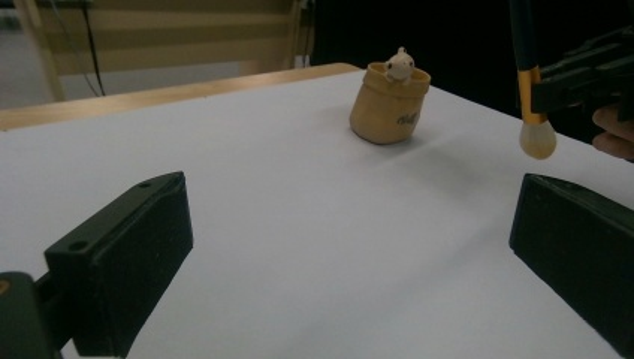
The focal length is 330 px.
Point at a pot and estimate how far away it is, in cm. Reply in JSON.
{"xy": [389, 109], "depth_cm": 35.7}
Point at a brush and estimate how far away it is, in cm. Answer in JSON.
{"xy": [528, 91], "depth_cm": 23.6}
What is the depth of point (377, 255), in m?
0.239
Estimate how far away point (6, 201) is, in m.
0.232
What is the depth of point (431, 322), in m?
0.199
